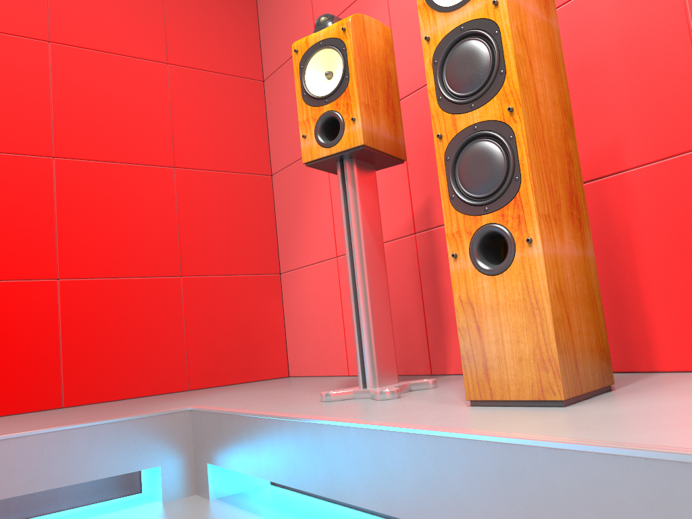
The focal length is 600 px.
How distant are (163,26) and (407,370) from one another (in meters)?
1.95

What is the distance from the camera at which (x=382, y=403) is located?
1.38 metres

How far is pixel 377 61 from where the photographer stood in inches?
65.8

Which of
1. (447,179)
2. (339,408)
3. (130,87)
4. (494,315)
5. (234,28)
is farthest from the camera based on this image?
(234,28)

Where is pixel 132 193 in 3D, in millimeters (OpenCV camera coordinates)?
(-924, -285, 2596)

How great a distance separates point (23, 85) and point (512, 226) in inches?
85.1

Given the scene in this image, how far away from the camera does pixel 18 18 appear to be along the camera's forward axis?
8.02 ft

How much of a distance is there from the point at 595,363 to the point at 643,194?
0.54 metres

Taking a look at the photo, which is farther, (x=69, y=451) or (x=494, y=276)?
(x=69, y=451)

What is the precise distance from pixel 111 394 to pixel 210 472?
924mm

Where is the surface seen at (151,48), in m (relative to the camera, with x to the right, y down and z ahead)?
(-0.89, -0.97, 2.75)

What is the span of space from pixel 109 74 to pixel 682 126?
2.25 metres

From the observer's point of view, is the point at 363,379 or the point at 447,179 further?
the point at 363,379

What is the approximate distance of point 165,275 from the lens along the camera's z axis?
103 inches

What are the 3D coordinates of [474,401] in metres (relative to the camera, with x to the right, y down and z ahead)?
(0.25, 0.28, 1.17)

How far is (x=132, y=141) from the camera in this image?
104 inches

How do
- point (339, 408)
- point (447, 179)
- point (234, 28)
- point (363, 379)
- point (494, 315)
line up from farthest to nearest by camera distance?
point (234, 28), point (363, 379), point (339, 408), point (447, 179), point (494, 315)

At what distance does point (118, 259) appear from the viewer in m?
2.51

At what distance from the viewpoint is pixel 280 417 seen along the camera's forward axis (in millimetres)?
1334

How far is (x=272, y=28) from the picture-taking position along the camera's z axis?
2.99 m

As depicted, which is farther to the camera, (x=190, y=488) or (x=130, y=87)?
(x=130, y=87)

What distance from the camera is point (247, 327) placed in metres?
2.80

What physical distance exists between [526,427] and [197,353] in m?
1.99
